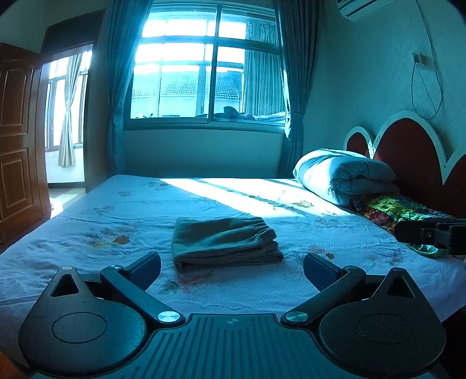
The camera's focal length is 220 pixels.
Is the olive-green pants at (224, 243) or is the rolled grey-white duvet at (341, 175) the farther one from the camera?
The rolled grey-white duvet sits farther back.
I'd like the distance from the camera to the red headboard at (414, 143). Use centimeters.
Approximately 95.6 centimeters.
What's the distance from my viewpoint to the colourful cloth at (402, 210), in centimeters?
Somewhere near 80.4 centimeters.
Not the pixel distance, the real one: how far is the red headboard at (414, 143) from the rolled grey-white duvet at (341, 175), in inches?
They're about 23.2 inches apart.
